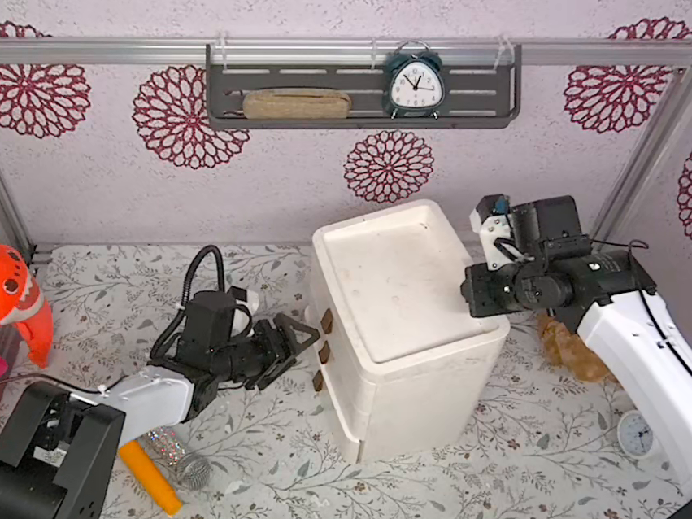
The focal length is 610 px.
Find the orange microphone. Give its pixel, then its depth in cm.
(139, 460), 92.0 cm
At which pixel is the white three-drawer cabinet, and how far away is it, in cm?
(411, 364), 76.0 cm
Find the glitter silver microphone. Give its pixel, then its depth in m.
(185, 473), 0.886 m
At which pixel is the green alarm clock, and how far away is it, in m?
(415, 83), 0.915 m
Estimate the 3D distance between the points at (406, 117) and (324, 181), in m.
0.272
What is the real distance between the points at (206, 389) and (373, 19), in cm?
61.6
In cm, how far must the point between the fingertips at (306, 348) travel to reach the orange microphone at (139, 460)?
30.5
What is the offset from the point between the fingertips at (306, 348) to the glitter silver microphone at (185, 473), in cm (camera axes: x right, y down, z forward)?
-17.8, 17.9, -4.6
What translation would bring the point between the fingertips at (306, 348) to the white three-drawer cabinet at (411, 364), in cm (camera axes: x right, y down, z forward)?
12.6, 0.7, -17.2
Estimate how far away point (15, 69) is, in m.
0.980
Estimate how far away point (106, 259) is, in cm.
121.8
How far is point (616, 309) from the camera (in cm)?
54.0
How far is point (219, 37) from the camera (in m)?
0.929
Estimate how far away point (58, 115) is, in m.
1.051
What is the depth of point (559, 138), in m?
1.105
